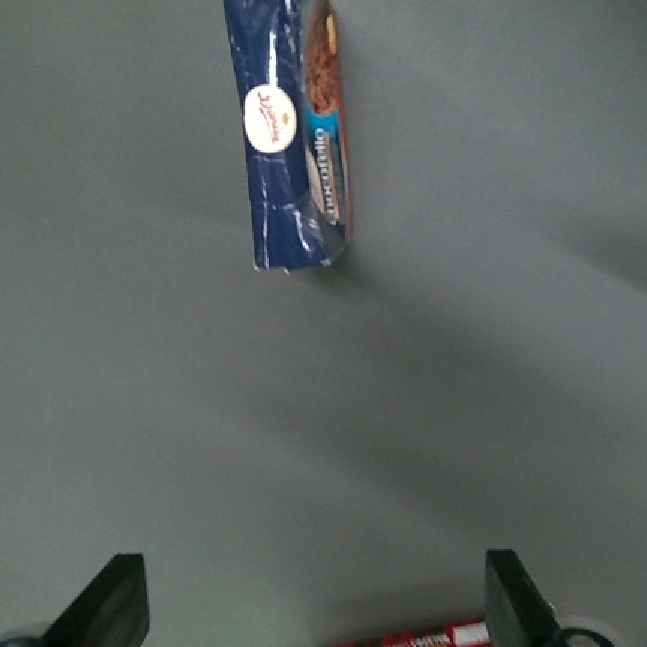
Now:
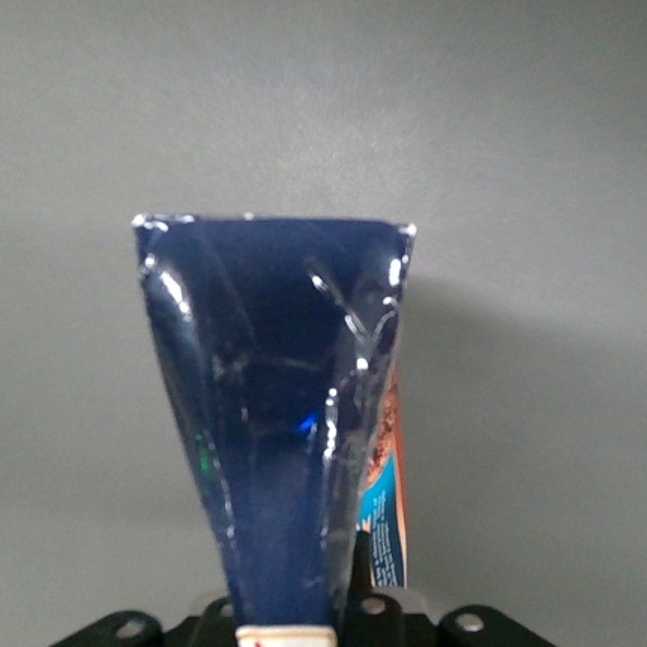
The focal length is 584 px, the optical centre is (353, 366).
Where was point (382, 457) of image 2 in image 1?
moved
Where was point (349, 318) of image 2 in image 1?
moved
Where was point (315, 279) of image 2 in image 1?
moved
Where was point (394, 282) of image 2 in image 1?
moved
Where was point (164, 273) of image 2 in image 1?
moved
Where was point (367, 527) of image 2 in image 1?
moved
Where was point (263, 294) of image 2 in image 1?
moved
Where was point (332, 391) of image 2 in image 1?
moved
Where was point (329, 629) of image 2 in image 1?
moved
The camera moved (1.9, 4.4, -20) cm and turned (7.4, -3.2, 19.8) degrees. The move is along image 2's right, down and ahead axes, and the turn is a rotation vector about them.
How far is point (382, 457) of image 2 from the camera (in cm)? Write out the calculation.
In image 1: it moved, so can't triangulate
Depth by eye: about 17.3 cm
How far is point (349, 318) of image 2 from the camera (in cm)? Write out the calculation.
In image 1: it moved, so can't triangulate
Depth by eye: about 8.5 cm
